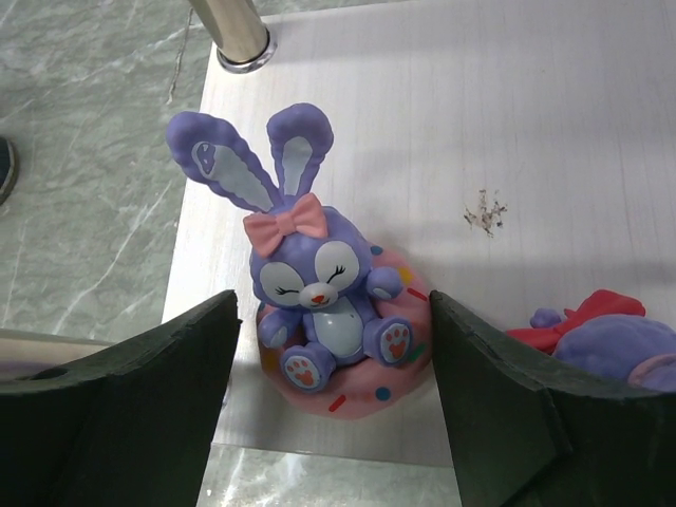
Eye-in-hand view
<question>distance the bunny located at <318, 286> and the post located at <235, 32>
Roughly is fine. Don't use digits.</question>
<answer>one hundred thirty-two millimetres</answer>
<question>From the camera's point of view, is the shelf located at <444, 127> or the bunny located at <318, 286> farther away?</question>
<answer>the shelf</answer>
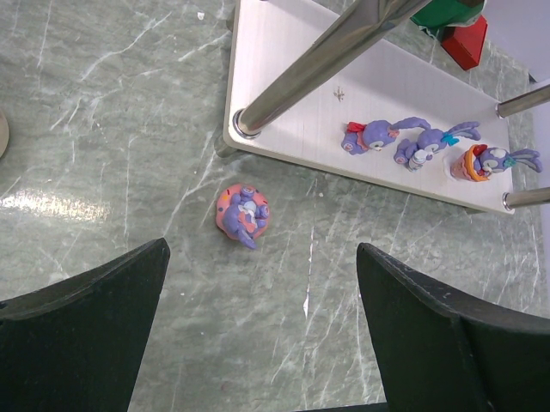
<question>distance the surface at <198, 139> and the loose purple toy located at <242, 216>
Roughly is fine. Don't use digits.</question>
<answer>one hundred seven millimetres</answer>
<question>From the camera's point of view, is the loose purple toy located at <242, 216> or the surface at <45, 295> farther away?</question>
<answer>the loose purple toy located at <242, 216></answer>
